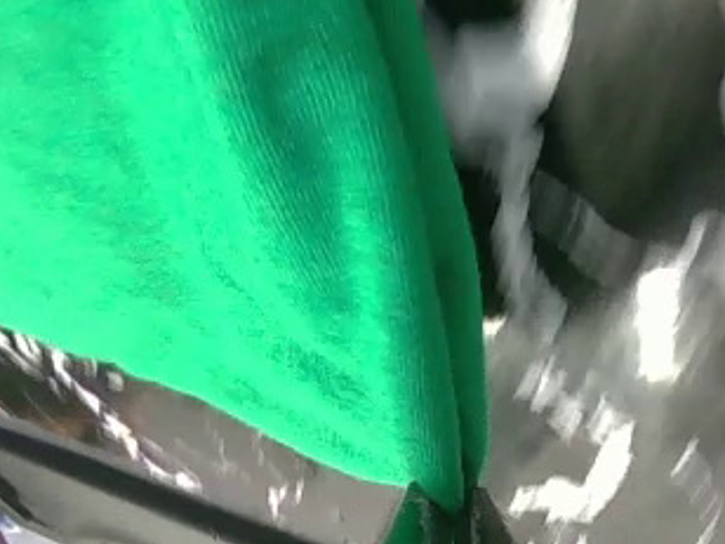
The point at [653, 347] — depth? A rough figure will do. Tell me briefly.

It's 130 mm away.

Determine whether the point at [38, 140] is located at a distance greater than 300 mm from the camera. Answer yes or no.

no

Could you estimate how far the point at [163, 198] is from the camera? A rough figure will do. Tell me briefly.

About 145 mm from the camera.

ok so the point at [330, 528] and the point at [224, 177], which one is further away from the camera in this shot
Tell me briefly.

Farther: the point at [330, 528]

The point at [587, 41] and the point at [71, 276]: which is further from the camera? Tell me briefly.

the point at [71, 276]

How far are the point at [587, 41] and the point at [71, 276] from each other? A rough figure will do. Tell me briefly.

117 mm

